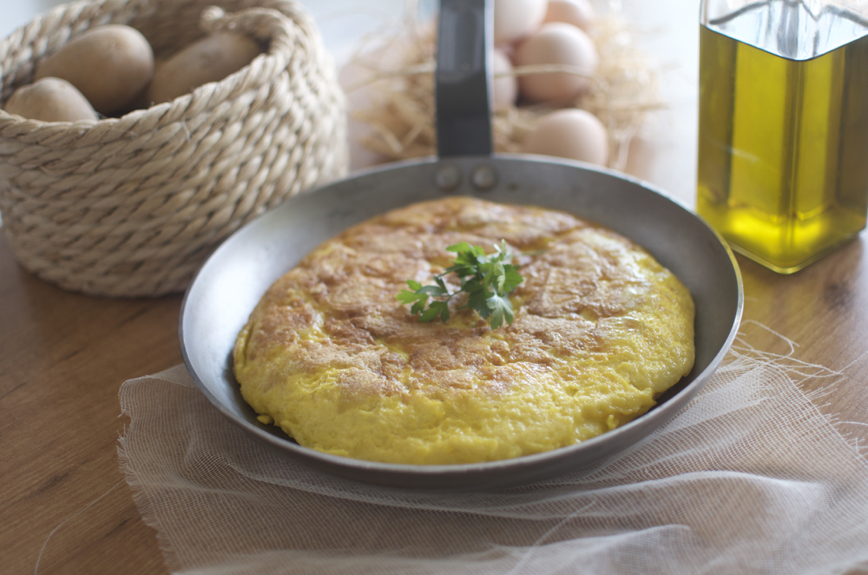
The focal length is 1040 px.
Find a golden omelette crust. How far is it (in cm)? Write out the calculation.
Location: (463, 364)
Opposite edges: (237, 360), (693, 322)
Apparent size = √((693 − 237)² + (360 − 322)²) = 458 px
Physical size ≈ 21.7 cm
Depth = focal length × physical size ÷ apparent size = 1040 × 21.7 ÷ 458 = 49.3 cm
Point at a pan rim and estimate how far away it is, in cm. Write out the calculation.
Location: (478, 466)
Opposite edges: (200, 388), (738, 314)
Apparent size = √((738 − 200)² + (388 − 314)²) = 543 px
Physical size ≈ 21.8 cm
Depth = focal length × physical size ÷ apparent size = 1040 × 21.8 ÷ 543 = 41.8 cm
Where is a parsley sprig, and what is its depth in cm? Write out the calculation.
Location: (473, 283)
Opposite edges: (400, 301), (520, 274)
Apparent size = √((520 − 400)² + (301 − 274)²) = 123 px
Physical size ≈ 6.0 cm
Depth = focal length × physical size ÷ apparent size = 1040 × 6.0 ÷ 123 = 50.7 cm
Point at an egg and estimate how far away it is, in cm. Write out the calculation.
Location: (570, 136)
Opposite edges: (530, 132), (607, 140)
Apparent size = √((607 − 530)² + (140 − 132)²) = 77 px
Physical size ≈ 5.2 cm
Depth = focal length × physical size ÷ apparent size = 1040 × 5.2 ÷ 77 = 70.2 cm
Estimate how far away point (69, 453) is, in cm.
50.5
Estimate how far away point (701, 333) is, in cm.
51.1
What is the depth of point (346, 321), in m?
0.52
